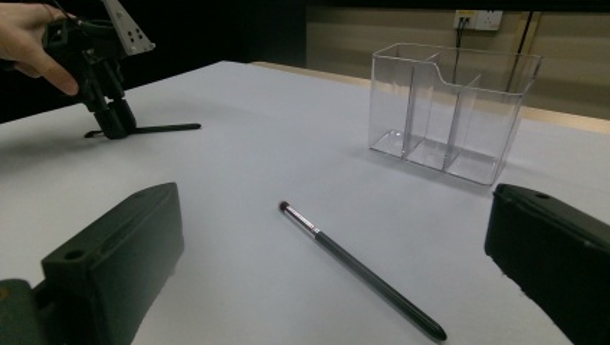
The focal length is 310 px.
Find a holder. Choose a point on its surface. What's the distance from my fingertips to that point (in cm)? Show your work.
Where the fingertips would meet: at (329, 189), depth ≈ 11.2 cm
Holder: at (448, 91), depth ≈ 26.0 cm
Ahead = object depth − fingertip depth = 26.0 − 11.2 = 14.8 cm
Right of the fingertips ≈ 11.1 cm
Down from the fingertips ≈ -7.4 cm
Distance = √(ahead² + right² + down²) = √(14.8² + 11.1² + (-7.4)²) = 19.9 cm
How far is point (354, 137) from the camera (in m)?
0.371
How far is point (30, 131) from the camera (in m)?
0.437
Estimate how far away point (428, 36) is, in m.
1.374
